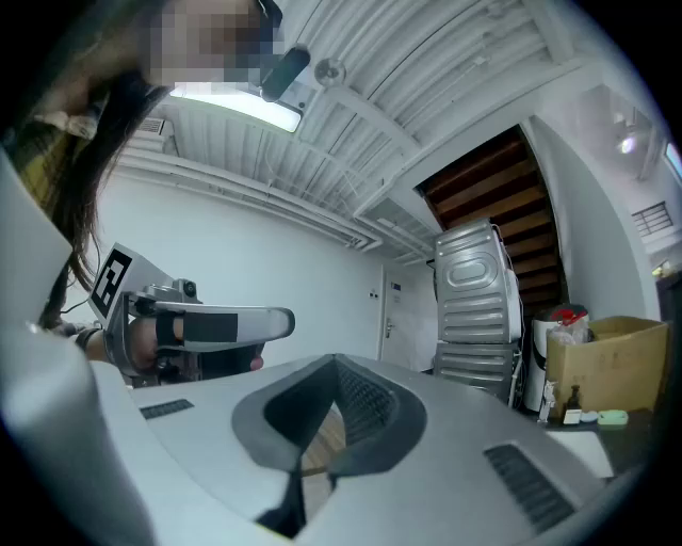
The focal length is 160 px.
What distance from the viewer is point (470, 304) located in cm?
84.3

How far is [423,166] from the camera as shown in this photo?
4.026 feet

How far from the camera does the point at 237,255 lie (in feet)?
5.656

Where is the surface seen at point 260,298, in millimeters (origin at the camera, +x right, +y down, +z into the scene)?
(-918, 274, 1764)

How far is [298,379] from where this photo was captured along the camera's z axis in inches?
2.89

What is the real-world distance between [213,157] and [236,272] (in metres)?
1.443

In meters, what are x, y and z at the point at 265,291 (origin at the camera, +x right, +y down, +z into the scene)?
(-0.871, 0.203, 1.812)

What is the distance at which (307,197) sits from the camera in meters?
2.110

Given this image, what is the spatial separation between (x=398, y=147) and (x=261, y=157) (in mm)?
1459

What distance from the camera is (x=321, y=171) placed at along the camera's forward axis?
1669 millimetres

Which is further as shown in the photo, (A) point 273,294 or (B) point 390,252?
(B) point 390,252

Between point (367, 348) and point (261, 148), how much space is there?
9.585 feet

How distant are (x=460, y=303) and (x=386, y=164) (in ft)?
5.011

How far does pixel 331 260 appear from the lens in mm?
2365

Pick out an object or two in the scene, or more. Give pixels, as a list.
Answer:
- small dark bottle (572,401)

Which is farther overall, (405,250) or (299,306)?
(405,250)

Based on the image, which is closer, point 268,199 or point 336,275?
point 268,199

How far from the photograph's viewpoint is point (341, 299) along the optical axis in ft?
7.517
